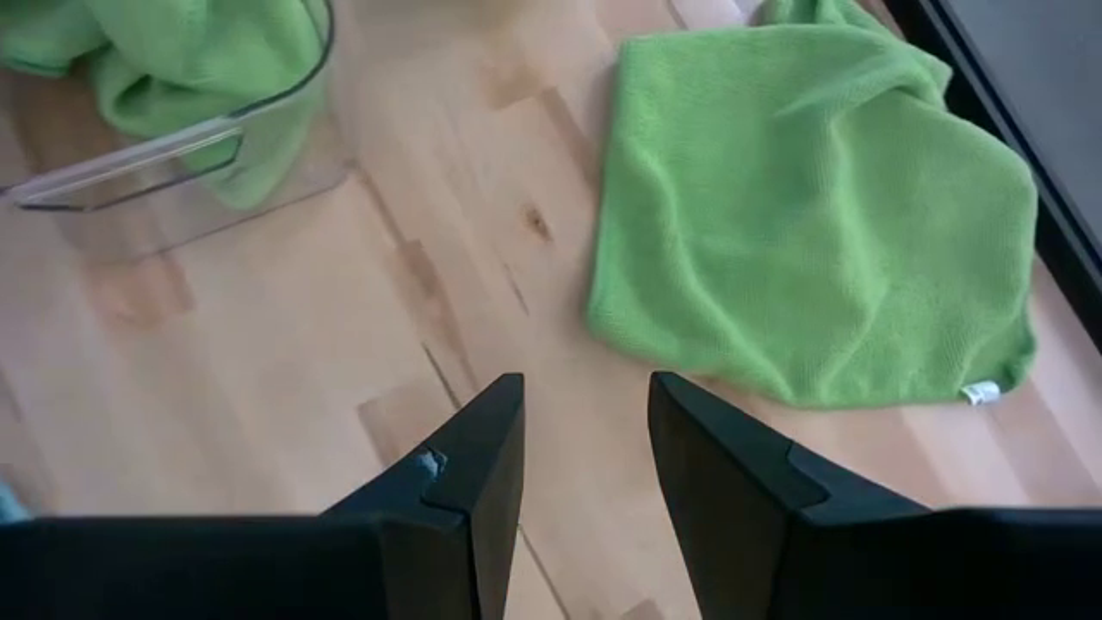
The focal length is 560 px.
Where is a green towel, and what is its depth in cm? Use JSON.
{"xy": [820, 212], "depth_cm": 29.0}
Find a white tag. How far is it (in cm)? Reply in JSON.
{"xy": [982, 393], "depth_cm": 31.9}
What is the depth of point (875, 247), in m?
0.320
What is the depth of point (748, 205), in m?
0.311
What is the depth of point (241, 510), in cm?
26.4
